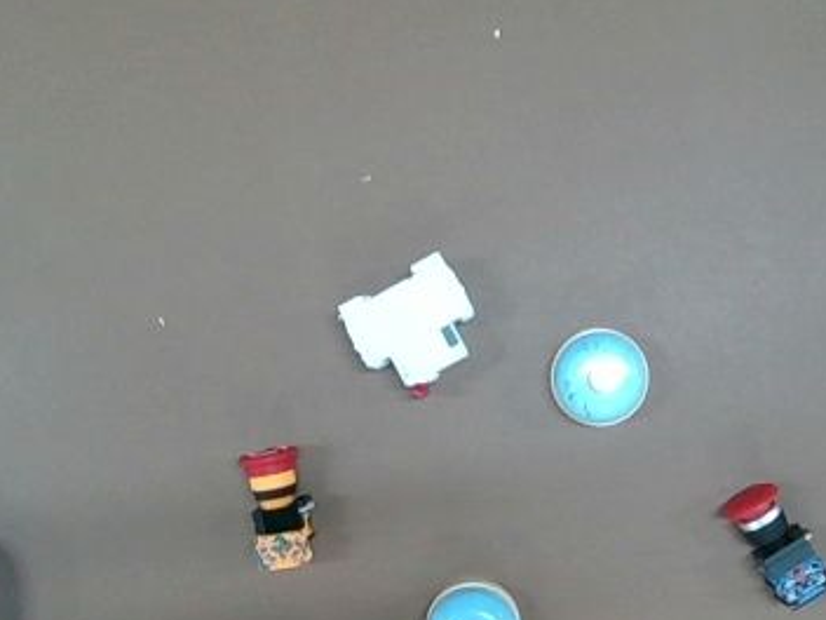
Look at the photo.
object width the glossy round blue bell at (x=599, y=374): 6.1 centimeters
